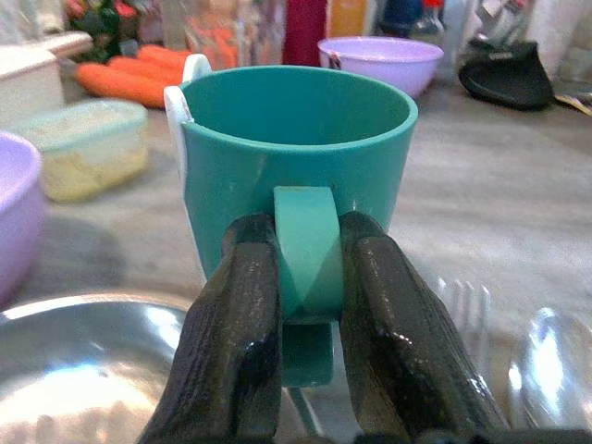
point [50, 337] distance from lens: 13.5 centimeters.
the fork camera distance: 17.8 centimeters.
